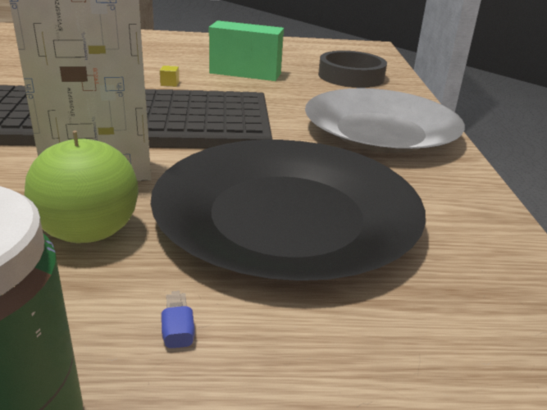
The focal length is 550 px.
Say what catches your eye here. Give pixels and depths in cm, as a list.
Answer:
- plug (177,321): 30.9 cm
- block (169,75): 67.4 cm
- plate (288,209): 43.6 cm

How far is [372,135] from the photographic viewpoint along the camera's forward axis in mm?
573

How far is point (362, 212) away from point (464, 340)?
0.465 ft

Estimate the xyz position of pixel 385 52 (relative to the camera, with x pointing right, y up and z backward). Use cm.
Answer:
(17.9, 24.5, -87.8)

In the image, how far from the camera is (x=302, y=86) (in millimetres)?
710

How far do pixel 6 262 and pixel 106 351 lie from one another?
0.133 m

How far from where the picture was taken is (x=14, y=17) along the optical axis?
0.386m

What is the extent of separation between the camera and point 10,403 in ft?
0.673

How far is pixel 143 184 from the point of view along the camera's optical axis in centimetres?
46.8

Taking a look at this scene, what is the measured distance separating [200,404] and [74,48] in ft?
0.895

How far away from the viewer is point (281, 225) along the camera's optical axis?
1.366 feet

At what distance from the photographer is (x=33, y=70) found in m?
0.407

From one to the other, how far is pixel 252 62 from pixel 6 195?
53.3 centimetres

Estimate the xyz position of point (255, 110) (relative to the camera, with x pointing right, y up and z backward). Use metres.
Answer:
(-0.019, 0.100, -0.582)

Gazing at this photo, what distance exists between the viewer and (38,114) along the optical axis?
424 millimetres
